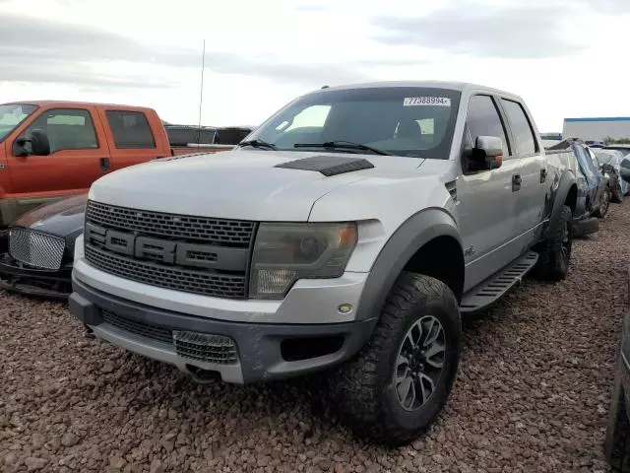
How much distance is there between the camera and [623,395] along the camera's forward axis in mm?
2334

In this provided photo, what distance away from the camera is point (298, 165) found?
284 centimetres

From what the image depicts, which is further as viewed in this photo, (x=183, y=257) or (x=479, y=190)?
(x=479, y=190)

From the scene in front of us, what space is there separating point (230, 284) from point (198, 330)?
24 centimetres

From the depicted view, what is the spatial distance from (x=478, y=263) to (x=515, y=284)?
2.18ft

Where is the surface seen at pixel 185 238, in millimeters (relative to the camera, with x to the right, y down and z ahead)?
(-574, 11, 2471)

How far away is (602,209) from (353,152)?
10.7m

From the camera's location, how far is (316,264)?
2.33 meters

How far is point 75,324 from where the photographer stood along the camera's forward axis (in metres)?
4.28

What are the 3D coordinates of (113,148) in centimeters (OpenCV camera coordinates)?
(-260, -114, 721)

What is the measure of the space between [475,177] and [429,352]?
4.06 feet

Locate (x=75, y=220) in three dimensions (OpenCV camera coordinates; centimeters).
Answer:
(-205, -14, 477)

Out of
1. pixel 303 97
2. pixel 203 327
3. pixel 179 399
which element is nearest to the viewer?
pixel 203 327

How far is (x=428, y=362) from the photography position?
2.84 m

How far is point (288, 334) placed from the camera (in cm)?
232

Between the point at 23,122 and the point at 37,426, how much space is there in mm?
4764

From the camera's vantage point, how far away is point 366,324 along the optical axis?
7.82 ft

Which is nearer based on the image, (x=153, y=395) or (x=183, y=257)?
(x=183, y=257)

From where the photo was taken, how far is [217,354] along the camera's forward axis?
93.7 inches

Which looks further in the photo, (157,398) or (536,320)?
(536,320)

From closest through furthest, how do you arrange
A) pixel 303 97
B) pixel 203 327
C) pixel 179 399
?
pixel 203 327
pixel 179 399
pixel 303 97

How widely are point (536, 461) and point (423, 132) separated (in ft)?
6.46

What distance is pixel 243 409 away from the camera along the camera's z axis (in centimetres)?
307
